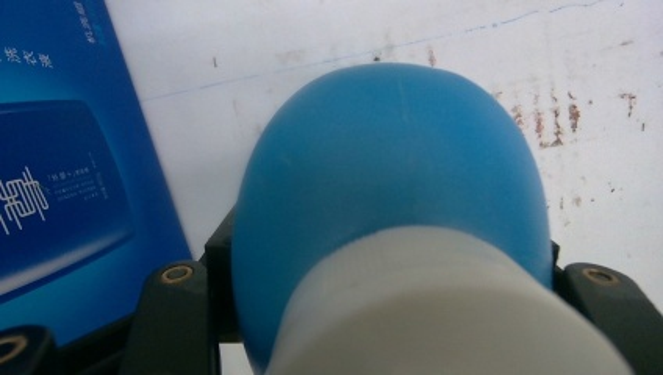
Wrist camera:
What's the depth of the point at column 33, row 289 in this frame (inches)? Roughly 4.4 inches
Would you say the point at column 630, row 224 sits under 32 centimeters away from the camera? Yes
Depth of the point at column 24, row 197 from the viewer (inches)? Roughly 4.5 inches
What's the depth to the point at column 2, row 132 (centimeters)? Roughly 11.1 centimeters
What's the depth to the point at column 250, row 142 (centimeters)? Roughly 19.9 centimeters
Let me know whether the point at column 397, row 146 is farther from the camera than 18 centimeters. No
